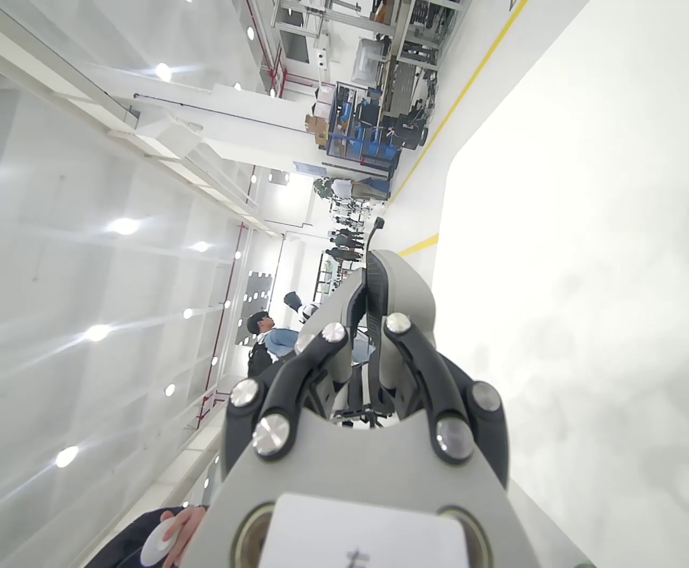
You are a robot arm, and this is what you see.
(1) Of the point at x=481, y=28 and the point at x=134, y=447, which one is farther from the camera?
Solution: the point at x=134, y=447
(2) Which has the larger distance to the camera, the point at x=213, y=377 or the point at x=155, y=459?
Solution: the point at x=213, y=377
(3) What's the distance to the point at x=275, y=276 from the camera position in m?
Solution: 7.68 m
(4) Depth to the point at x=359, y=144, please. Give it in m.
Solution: 5.21 m
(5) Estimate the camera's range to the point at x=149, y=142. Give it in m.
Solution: 4.60 m
